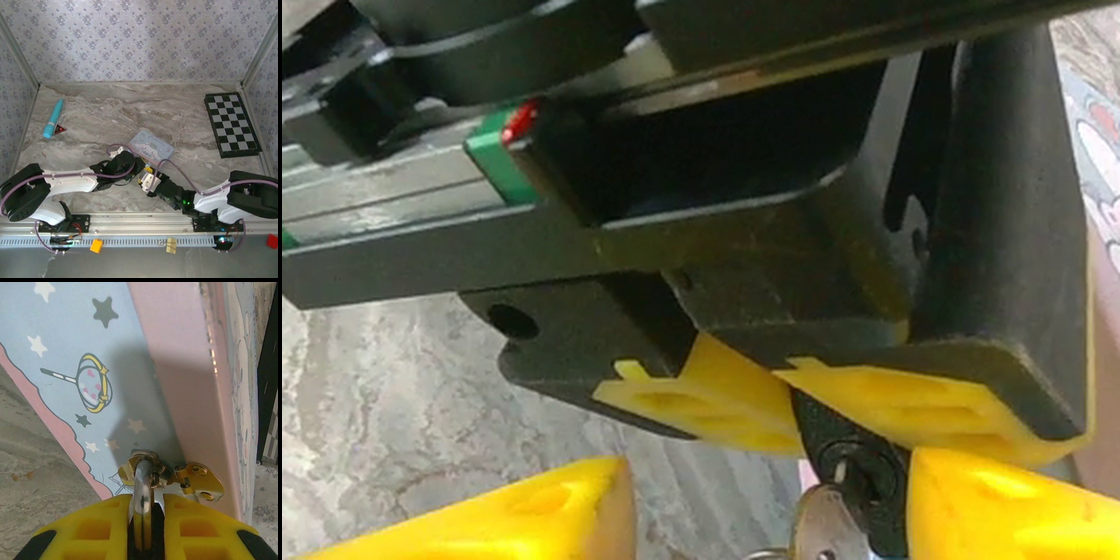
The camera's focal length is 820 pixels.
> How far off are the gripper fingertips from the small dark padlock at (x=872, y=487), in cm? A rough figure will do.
About 2 cm.
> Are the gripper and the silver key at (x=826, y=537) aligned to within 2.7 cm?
Yes.
